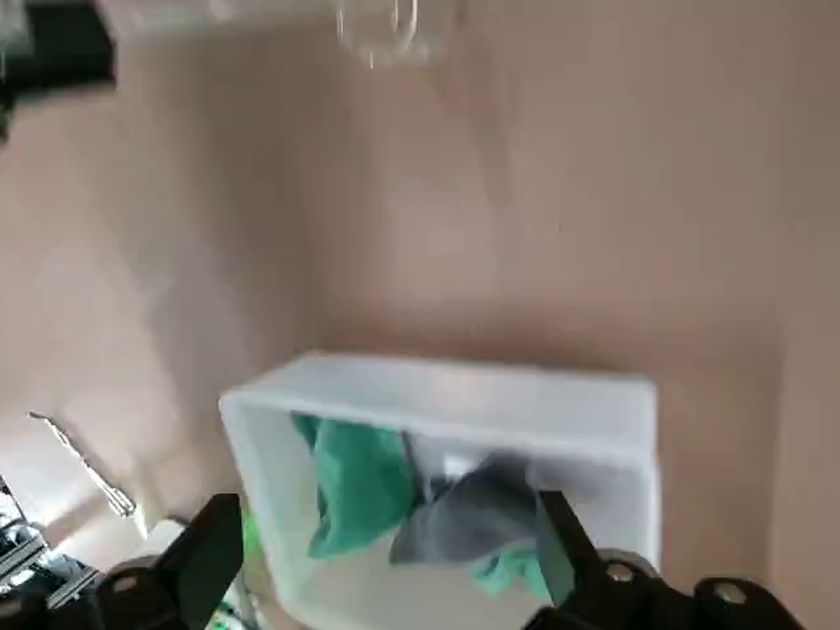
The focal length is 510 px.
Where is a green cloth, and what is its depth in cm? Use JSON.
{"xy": [365, 482], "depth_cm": 44.6}
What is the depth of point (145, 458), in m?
0.731
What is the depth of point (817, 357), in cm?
28.4
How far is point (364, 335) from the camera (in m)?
0.438
